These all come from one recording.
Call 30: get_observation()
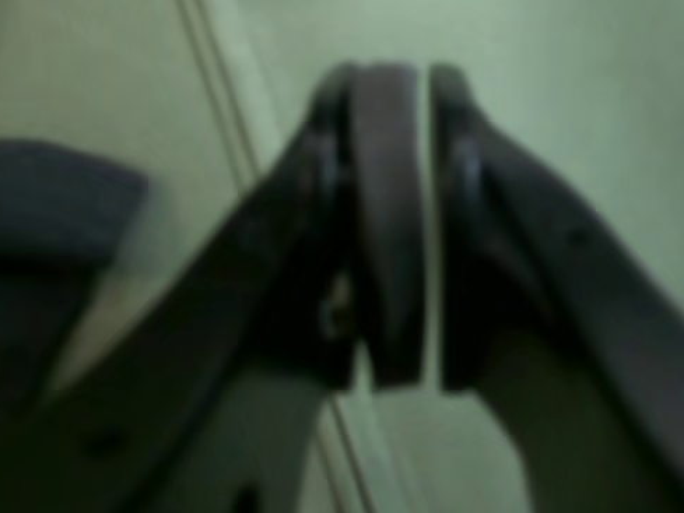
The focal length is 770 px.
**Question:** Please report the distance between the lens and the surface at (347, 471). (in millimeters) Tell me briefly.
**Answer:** About 205 millimeters.

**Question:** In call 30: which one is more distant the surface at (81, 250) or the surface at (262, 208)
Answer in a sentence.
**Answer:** The surface at (81, 250), it's more distant.

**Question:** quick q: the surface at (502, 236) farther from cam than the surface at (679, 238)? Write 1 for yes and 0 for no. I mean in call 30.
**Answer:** 0

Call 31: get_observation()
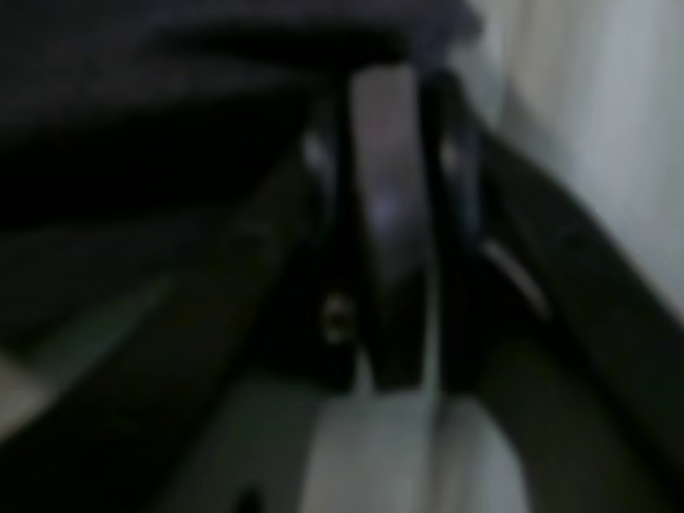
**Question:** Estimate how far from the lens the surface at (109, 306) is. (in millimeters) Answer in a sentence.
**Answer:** Its depth is about 215 millimeters.

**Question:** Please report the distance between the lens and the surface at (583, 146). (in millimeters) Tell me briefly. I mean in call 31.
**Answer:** Roughly 211 millimeters from the viewpoint.

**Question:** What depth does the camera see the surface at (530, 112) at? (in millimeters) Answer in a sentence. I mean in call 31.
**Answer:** The camera is 212 millimeters from the surface at (530, 112).

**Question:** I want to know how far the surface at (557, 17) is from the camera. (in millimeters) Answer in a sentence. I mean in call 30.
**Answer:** The surface at (557, 17) sits about 217 millimeters away.

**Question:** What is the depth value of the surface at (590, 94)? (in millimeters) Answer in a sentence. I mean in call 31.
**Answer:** The surface at (590, 94) sits about 210 millimeters away.

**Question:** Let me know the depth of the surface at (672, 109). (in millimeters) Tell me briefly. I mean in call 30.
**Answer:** Estimated at 213 millimeters.

